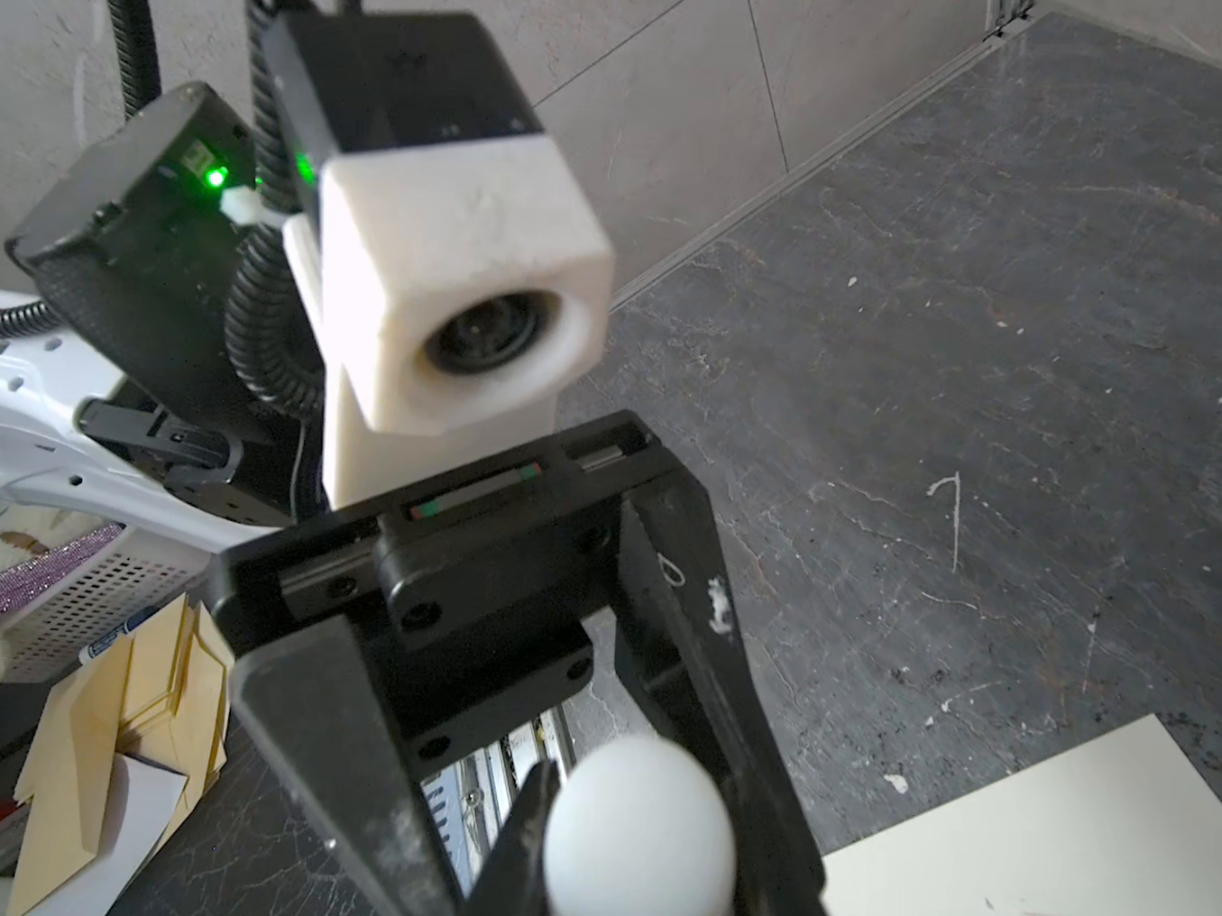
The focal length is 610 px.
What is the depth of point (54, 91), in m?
0.45
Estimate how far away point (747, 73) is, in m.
0.63
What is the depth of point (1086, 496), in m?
0.39
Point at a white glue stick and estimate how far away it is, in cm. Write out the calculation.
Position in the image: (635, 841)
Opposite edges: (543, 861), (737, 861)
Span in the image = 737 − 543 = 194 px
Physical span ≈ 2.2 cm
Distance from the camera = focal length × physical span / span in the image = 610 × 2.2 / 194 = 6.9 cm
